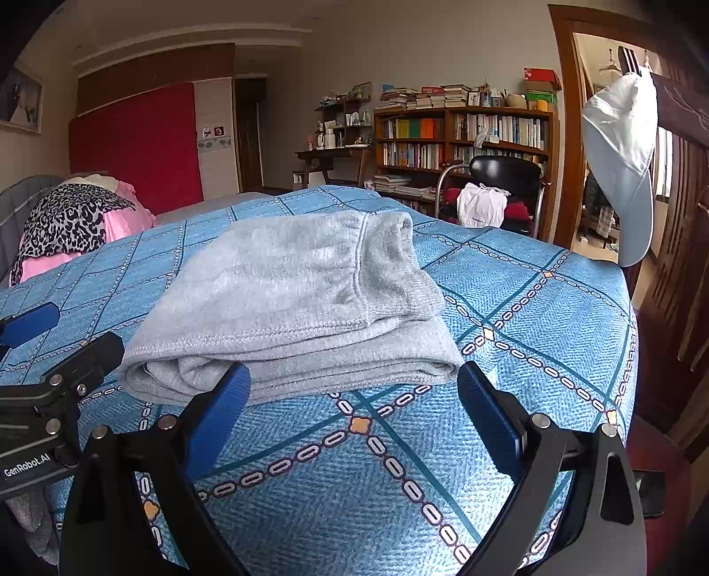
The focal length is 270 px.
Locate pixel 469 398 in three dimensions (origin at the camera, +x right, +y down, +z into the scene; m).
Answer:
(0.047, 0.043, 0.096)

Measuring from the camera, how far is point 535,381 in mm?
148

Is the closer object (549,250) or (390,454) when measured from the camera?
(390,454)

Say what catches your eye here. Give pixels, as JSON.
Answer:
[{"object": "white cap", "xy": [625, 168]}]

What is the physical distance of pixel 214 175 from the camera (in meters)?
3.138

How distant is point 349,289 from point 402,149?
7.858ft

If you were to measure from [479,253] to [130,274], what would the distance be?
1.905ft

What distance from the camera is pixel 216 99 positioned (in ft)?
8.830

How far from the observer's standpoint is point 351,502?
98mm

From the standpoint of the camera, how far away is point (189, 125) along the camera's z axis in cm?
246.8

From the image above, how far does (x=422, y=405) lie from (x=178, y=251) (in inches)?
20.73

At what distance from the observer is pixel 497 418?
0.073 meters

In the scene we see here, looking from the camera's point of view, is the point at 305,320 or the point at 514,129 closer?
the point at 305,320

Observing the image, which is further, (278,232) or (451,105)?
(451,105)

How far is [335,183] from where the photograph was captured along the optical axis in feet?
10.686

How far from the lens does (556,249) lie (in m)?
0.296

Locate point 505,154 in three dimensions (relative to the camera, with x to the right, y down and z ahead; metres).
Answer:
(1.037, -0.920, 1.458)

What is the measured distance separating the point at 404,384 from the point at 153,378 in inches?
6.84
